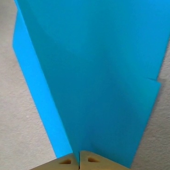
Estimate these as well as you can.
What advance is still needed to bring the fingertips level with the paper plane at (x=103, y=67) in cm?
1.7 centimeters.
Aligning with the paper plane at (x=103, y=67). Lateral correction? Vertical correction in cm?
Right by 1.1 centimeters, up by 4.4 centimeters.
